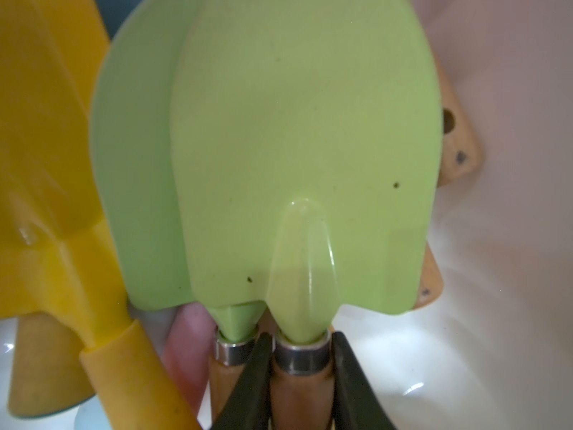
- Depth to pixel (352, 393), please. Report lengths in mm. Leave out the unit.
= 64
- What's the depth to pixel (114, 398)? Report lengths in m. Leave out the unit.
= 0.075
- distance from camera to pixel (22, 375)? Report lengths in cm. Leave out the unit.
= 7.6
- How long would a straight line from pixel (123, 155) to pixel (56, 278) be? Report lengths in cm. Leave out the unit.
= 4.4
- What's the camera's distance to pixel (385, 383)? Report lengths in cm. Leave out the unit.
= 11.9
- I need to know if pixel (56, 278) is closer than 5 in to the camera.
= Yes.
